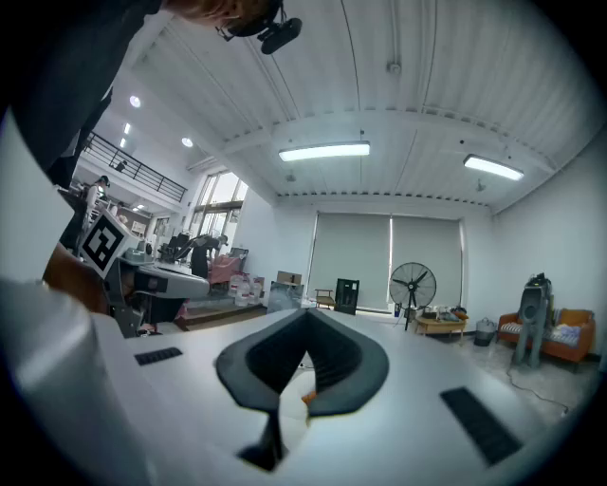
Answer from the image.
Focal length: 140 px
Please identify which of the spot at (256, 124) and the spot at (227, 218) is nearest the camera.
spot at (256, 124)
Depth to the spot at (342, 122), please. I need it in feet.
4.7
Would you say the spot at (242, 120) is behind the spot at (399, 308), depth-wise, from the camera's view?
No
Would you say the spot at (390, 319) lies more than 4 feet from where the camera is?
Yes
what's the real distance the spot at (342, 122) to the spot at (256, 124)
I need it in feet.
3.9
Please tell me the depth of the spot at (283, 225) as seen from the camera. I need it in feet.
11.9
